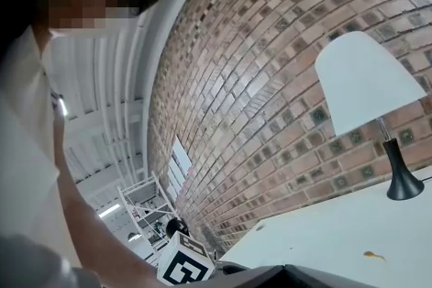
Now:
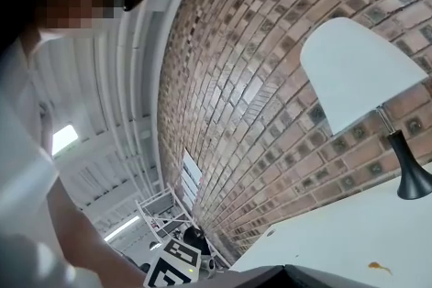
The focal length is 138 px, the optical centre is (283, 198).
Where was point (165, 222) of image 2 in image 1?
[147, 212]
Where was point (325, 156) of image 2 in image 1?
[321, 156]
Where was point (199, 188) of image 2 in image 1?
[186, 178]
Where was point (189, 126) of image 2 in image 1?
[184, 113]
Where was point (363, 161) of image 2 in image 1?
[357, 164]
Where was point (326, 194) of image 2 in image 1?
[319, 193]
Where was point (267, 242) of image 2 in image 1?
[257, 237]
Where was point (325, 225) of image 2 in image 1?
[317, 220]
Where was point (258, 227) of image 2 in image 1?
[245, 221]
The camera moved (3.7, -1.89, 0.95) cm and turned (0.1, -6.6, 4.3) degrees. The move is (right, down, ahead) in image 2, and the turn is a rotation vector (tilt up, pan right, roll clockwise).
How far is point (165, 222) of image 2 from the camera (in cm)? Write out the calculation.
In image 1: (147, 212)
Lens distortion: too large to triangulate
Estimated depth ≈ 177.8 cm
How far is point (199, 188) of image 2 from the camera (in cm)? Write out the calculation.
In image 1: (186, 178)
Lens distortion: too large to triangulate
Estimated depth ≈ 120.7 cm
